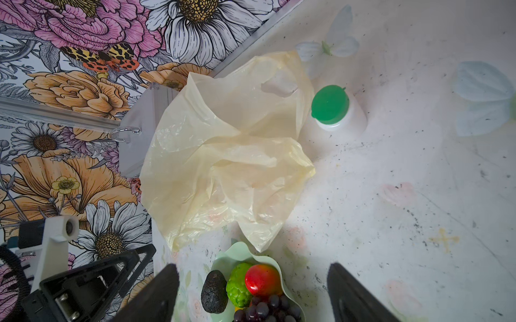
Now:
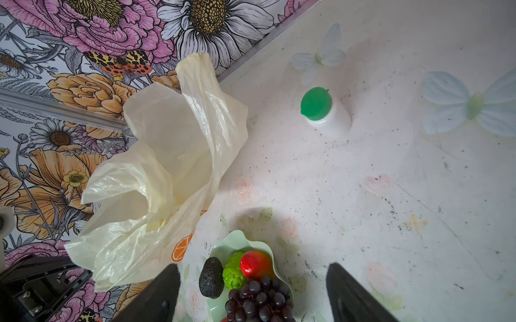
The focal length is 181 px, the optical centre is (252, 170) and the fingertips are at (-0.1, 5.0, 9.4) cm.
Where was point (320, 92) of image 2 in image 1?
[336, 91]
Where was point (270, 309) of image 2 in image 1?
out of view
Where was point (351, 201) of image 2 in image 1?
[368, 211]
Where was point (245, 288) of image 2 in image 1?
[252, 309]
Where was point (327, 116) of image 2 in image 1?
[342, 120]
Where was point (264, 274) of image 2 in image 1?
[271, 292]
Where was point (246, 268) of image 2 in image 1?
[251, 285]
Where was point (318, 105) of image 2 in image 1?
[335, 109]
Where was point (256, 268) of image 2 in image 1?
[263, 285]
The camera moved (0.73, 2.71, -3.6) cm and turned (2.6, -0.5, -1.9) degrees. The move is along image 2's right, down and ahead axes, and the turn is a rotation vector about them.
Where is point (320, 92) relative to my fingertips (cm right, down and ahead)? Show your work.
Match in image 1: (336, 91)
Lens distortion: small
Without the rotation = (336, 91) rotated by (-2.6, 0.5, 1.9) degrees = (339, 103)
Parallax in x = 339 − 320 = 19 px
Pixels from centre = 339 − 252 = 87 px
Depth = (focal length × move right − pixels from centre × move ahead) ÷ parallax = (181 × 0.73 − 87 × (-3.6)) ÷ 19 = (132.13 − (-313.2)) ÷ 19 = 445.33 ÷ 19 = 23.4 cm
Right of the camera ≈ 8.8 cm
Down from the camera ≈ -9.5 cm
From the fingertips = (right, down, depth) − fingertips = (8.8, -9.5, 23.4) − (-0.1, 5.0, 9.4) = (8.9, -14.5, 14.0) cm
Would closing now pinch that exact spot? no
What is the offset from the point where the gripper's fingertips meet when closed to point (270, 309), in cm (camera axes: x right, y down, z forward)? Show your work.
Match in image 1: out of view, so can't triangulate
Estimated depth ≈ 27.0 cm
Right of the camera ≈ 2.7 cm
Down from the camera ≈ 19.5 cm
From the fingertips = (right, down, depth) − fingertips = (2.7, 19.5, 27.0) − (-0.1, 5.0, 9.4) = (2.8, 14.5, 17.6) cm
Would closing now pinch that exact spot? no
